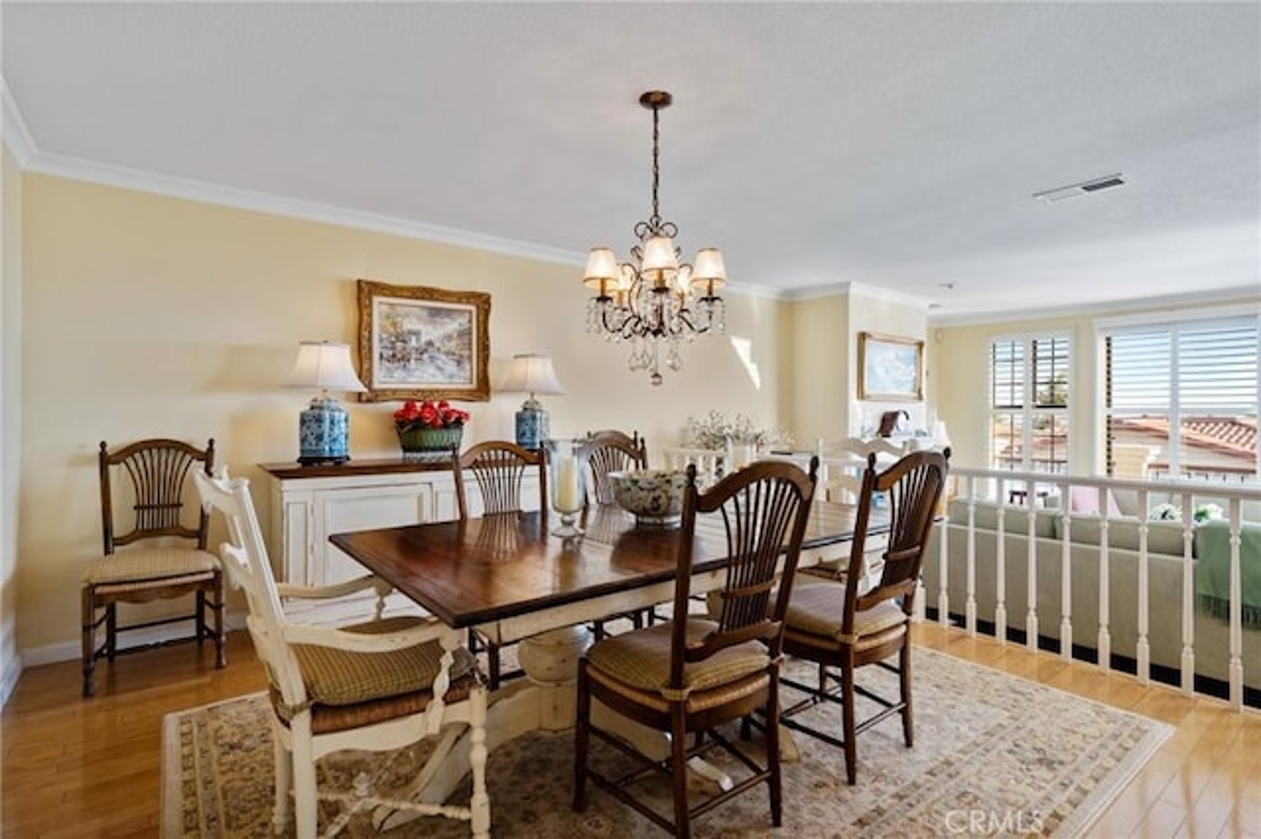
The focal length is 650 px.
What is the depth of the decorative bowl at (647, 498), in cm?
244.7
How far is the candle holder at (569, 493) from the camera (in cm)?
238.1
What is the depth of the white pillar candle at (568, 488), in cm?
237.9
